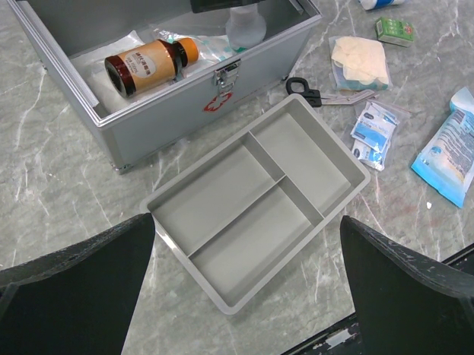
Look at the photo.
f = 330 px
Q1. from the fingertips, is the teal-printed packet @ 449,159 under 900 mm away
A1. yes

Q2. The bottle @ 149,64: how far in front of the fingers, along the direction the hand points in mm? Leave out the unit.
A2. 233

Q3. Right or left: which way to slide the gripper toward the bottle @ 149,64?
A3. left

